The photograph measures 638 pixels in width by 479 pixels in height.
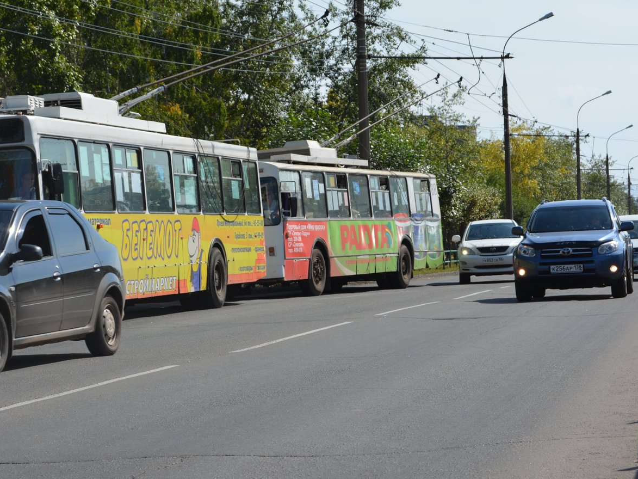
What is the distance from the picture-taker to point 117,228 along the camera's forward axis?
58.2 ft

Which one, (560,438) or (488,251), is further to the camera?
(488,251)

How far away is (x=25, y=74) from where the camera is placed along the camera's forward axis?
36685 mm

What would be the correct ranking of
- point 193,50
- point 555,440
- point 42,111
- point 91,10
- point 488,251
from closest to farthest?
point 555,440 → point 42,111 → point 488,251 → point 91,10 → point 193,50

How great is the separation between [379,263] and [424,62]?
24.6 metres

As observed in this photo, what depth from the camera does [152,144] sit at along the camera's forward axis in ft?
63.4

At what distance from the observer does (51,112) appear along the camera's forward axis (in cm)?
1636

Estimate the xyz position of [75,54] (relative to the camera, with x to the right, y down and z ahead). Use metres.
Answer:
(-9.62, -7.31, 44.94)

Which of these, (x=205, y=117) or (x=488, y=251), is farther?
(x=205, y=117)

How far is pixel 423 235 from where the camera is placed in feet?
108

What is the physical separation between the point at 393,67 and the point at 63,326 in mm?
48868

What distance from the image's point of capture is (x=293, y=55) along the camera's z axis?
61937mm

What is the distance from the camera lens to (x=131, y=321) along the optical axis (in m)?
19.2

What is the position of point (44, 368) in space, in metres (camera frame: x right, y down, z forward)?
(-2.80, 1.32, 11.59)

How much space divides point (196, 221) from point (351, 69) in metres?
42.8

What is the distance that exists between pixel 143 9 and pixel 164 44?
3590 mm

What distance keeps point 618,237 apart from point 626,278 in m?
0.93

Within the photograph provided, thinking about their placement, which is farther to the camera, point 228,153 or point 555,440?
point 228,153

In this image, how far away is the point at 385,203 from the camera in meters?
30.3

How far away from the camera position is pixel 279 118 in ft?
199

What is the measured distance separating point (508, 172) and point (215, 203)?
26.7 m

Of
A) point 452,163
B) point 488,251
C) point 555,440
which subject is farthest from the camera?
point 452,163

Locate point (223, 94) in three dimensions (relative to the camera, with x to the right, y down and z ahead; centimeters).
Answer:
(-505, -766, 6025)
